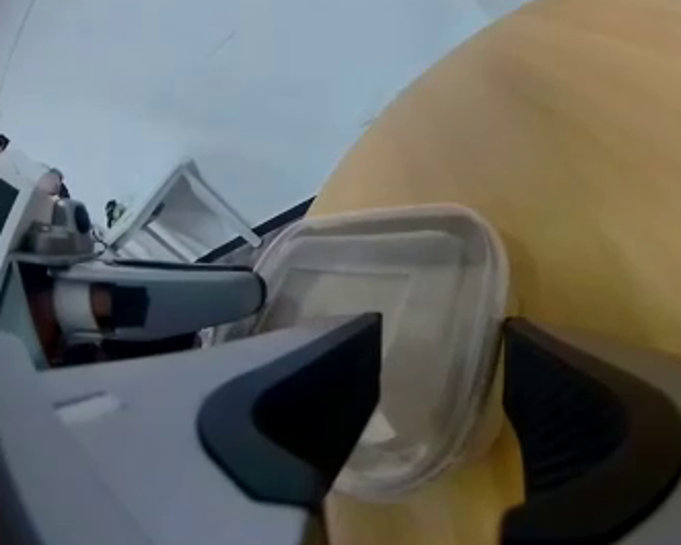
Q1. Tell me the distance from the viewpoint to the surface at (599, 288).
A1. 11.4 centimetres

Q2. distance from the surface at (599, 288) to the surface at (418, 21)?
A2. 140.6 centimetres

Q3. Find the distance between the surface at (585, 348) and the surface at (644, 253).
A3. 8.9 centimetres

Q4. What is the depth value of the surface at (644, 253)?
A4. 10.2 centimetres

